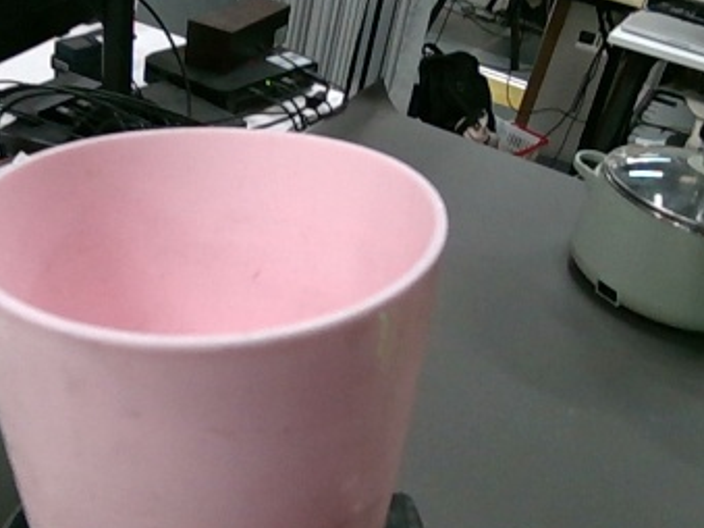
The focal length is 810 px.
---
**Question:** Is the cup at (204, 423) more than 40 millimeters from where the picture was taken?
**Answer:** Yes

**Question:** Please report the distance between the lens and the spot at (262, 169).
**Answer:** 151 millimeters

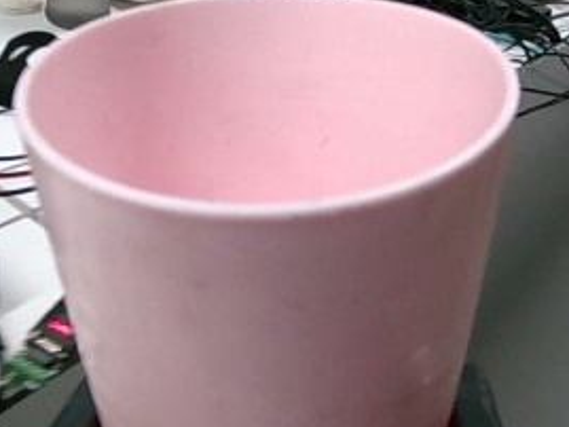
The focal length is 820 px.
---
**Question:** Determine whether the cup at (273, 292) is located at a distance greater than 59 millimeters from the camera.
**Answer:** Yes

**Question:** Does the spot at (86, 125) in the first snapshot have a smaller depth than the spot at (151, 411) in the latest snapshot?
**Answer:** No

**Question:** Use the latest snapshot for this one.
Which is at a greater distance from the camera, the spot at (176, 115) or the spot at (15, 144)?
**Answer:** The spot at (15, 144)

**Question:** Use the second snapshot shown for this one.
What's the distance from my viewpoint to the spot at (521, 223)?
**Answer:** 795 millimeters

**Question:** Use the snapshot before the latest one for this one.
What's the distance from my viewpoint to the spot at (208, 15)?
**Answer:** 1271 millimeters

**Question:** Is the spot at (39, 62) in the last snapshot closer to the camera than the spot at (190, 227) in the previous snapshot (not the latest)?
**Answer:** Yes

